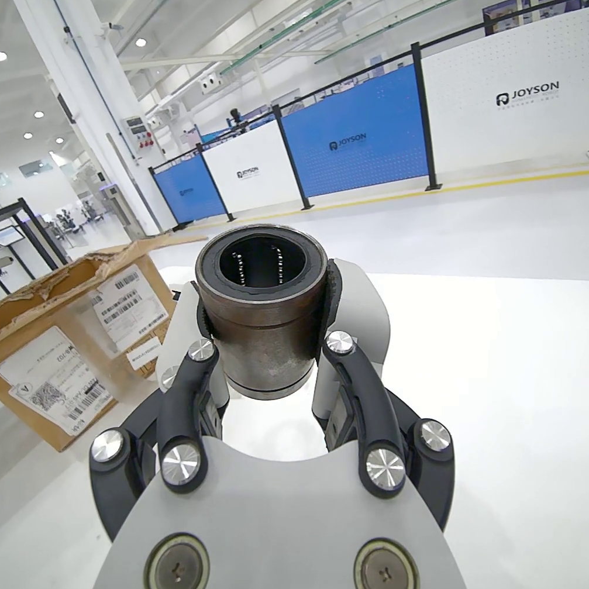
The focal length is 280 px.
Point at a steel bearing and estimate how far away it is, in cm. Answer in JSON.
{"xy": [261, 325], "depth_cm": 9.6}
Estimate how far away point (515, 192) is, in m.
2.014
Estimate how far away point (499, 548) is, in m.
0.149
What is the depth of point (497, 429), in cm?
20.7
